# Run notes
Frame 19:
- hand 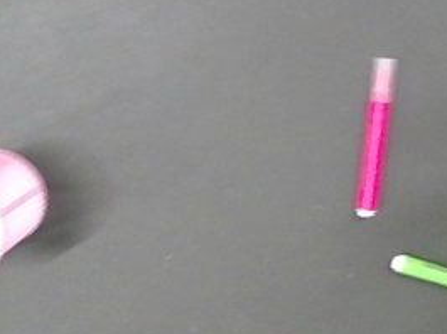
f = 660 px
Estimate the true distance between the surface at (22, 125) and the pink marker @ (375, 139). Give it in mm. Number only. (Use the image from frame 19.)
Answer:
292
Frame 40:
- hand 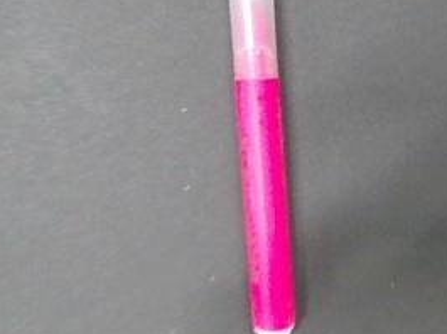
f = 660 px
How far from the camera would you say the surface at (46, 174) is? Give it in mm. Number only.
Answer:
252
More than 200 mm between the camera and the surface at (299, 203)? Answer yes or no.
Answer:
Yes.
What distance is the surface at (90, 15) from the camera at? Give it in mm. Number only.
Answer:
241
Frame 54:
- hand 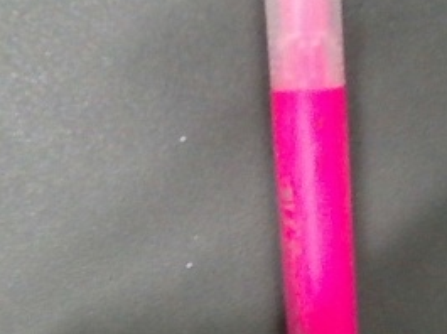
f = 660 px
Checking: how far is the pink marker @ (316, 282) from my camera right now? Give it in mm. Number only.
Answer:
135
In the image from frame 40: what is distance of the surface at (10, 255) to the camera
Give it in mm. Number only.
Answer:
258
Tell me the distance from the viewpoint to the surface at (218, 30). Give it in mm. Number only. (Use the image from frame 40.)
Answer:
239
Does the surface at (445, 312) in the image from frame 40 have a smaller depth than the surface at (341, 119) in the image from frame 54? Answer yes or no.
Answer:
No.
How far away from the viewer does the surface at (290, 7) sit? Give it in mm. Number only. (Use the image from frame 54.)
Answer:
129
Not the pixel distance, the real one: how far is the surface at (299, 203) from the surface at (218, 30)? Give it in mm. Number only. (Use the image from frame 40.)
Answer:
70
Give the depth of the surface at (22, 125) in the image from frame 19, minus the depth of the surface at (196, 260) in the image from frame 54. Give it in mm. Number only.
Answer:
415
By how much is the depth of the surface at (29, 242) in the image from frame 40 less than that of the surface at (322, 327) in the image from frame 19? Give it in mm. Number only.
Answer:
321
